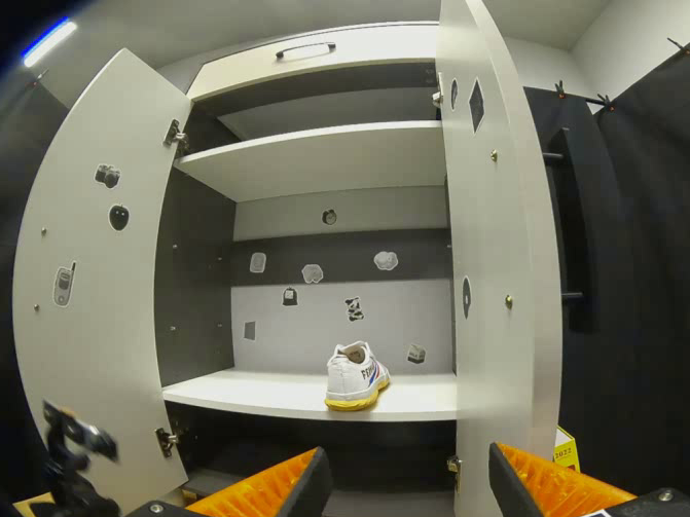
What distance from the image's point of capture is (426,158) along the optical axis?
57.9 centimetres

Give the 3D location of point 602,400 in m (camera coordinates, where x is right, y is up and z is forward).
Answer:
(0.704, -0.437, 0.624)

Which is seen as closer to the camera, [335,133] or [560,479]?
[560,479]

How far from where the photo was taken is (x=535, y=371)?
0.125 meters

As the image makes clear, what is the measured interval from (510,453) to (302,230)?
70.8cm

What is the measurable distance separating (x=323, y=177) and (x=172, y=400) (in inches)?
22.22

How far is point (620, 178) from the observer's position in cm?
77.5

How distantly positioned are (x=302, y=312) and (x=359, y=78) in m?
0.576

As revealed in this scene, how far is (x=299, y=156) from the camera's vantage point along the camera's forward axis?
0.572 meters

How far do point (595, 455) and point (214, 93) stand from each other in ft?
4.676

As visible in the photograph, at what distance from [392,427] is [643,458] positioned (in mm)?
804

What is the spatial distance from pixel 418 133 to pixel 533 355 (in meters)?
0.453

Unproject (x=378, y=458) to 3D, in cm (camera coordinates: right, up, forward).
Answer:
(5.2, -46.4, 55.7)

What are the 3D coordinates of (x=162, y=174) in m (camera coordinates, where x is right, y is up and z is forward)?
(-0.336, 0.180, 0.516)

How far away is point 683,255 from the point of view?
1.726 feet

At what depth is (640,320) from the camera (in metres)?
0.652

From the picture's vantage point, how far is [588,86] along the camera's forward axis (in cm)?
139.3

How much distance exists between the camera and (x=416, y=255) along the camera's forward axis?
71.7 centimetres

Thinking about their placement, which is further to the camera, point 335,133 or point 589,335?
point 589,335

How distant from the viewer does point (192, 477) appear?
449 mm

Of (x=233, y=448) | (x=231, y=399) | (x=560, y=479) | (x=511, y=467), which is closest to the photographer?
(x=560, y=479)

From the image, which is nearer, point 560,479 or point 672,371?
point 560,479

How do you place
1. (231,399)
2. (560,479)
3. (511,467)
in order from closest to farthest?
1. (560,479)
2. (511,467)
3. (231,399)
